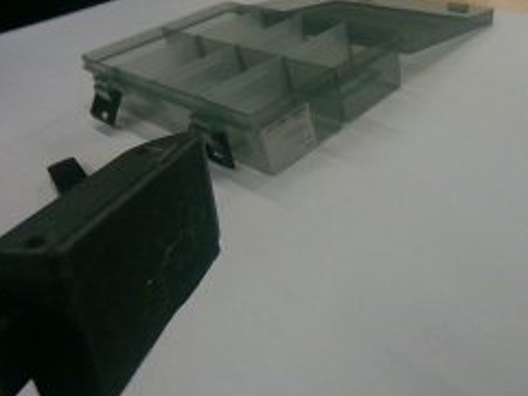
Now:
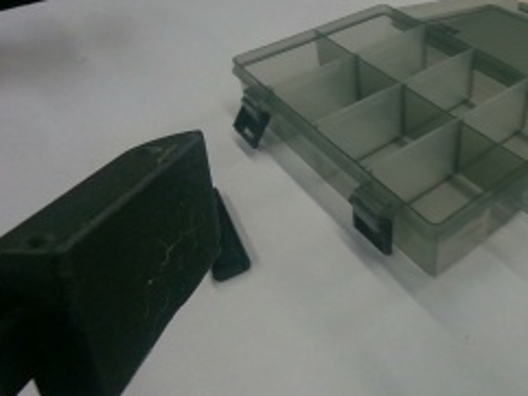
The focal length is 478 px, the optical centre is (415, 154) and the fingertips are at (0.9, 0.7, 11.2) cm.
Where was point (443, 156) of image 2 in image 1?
[276, 84]
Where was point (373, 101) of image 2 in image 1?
[212, 60]
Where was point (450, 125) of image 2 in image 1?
[274, 61]
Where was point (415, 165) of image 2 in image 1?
[248, 95]
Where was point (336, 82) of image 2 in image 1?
[181, 58]
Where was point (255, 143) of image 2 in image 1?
[112, 122]
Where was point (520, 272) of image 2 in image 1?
[346, 159]
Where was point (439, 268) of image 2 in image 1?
[273, 164]
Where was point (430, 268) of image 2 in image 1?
[266, 166]
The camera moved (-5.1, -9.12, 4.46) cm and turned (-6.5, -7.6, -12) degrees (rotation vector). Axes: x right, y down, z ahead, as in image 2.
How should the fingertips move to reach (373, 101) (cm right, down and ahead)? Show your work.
Match in image 1: (212, 60)
Lens distortion: small
Without the rotation = (212, 60) rotated by (6.5, 7.6, 12) degrees = (306, -26)
Shift in y = -26 - 101 = -127 px
Pixels from centre = -26 - 154 = -180 px
Depth = (focal length · move down - pixels from centre · move ahead) / shift = (478 · (-9.12) - (-180) · 4.46) / (-127) = (-4359.36 - (-802.8)) / (-127) = -3556.56 / (-127) = 28.0 cm
Right of the camera = (x - centre x) · depth / focal length = (373 - 415) · 28.0 / 478 = -2.5 cm
Down from the camera = (y - centre y) · depth / focal length = (101 - 154) · 28.0 / 478 = -3.1 cm
Offset = (right, down, depth) - fingertips = (-2.5, -3.1, 28.0) - (0.9, 0.7, 11.2) = (-3.4, -3.8, 16.8) cm
Is that point where the fingertips would close? no
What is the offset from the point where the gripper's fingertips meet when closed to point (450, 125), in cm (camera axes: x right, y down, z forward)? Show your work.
Match in image 1: (274, 61)
Lens distortion: small
Without the rotation = (274, 61) rotated by (6.5, 7.6, 12) degrees = (365, -14)
Shift in y = -14 - 125 = -139 px
Pixels from centre = -14 - 154 = -168 px
Depth = (focal length · move down - pixels from centre · move ahead) / shift = (478 · (-9.12) - (-168) · 4.46) / (-139) = (-4359.36 - (-749.28)) / (-139) = -3610.08 / (-139) = 26.0 cm
Right of the camera = (x - centre x) · depth / focal length = (450 - 415) · 26.0 / 478 = 1.9 cm
Down from the camera = (y - centre y) · depth / focal length = (125 - 154) · 26.0 / 478 = -1.6 cm
Offset = (right, down, depth) - fingertips = (1.9, -1.6, 26.0) - (0.9, 0.7, 11.2) = (1.0, -2.3, 14.8) cm
Is that point where the fingertips would close? no
